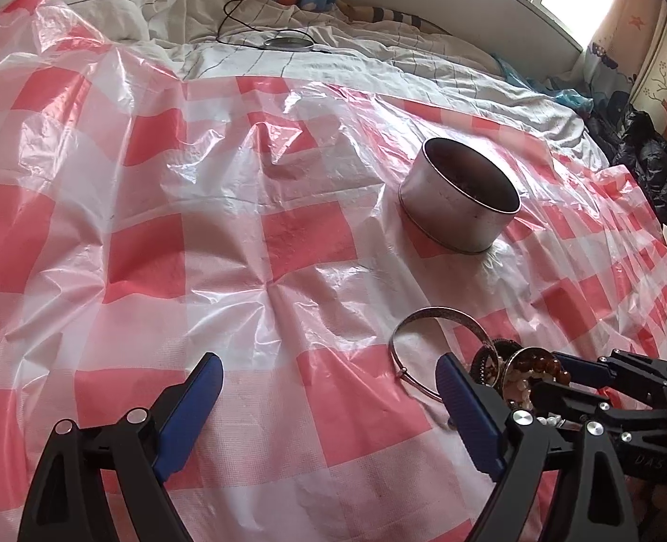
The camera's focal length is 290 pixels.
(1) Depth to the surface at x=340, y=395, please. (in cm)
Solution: 12.4 centimeters
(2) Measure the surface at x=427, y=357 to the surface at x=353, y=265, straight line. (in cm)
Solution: 7.2 centimeters
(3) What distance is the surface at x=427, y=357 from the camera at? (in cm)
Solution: 15.7 centimeters
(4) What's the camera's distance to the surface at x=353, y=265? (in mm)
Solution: 181 millimeters
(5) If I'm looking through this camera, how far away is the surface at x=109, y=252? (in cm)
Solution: 14.7 centimeters
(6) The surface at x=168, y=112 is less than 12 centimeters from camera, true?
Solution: Nope
